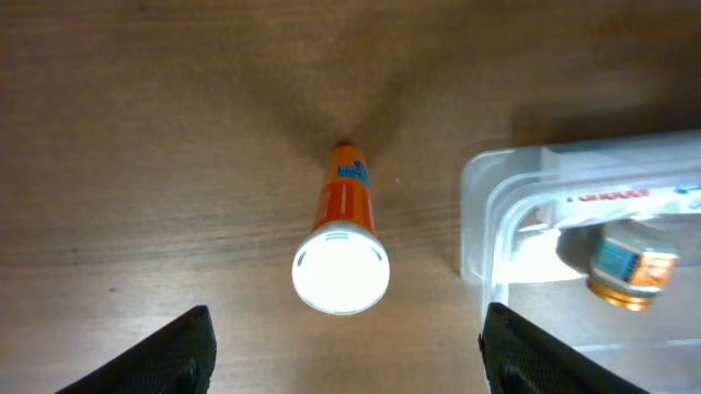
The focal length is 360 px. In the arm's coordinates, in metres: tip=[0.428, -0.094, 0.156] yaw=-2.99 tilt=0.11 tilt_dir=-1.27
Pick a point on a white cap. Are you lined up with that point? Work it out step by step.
White cap: pixel (342, 263)
Spot straight below the gripper: (350, 262)
Offset right in the image: about -0.003 m
Offset up in the image: about -0.001 m
Image right, in the arm's axes = (cos(yaw), sin(yaw)) = (cos(-2.99), sin(-2.99)) = (-0.989, -0.151)
Image up, in the arm's axes = (-sin(yaw), cos(yaw)) = (0.151, -0.989)
Move = offset right * image right + offset up * image up = -0.003 * (-0.989, -0.151) + (-0.001) * (0.151, -0.989) = (0.003, 0.001) m
New position = tip + move = (0.428, -0.094) + (0.003, 0.001) = (0.431, -0.093) m
Length of the move = sqrt(0.003^2 + 0.001^2) = 0.003 m
Lined up (within 0.02 m)? 0.003 < 0.02, so yes
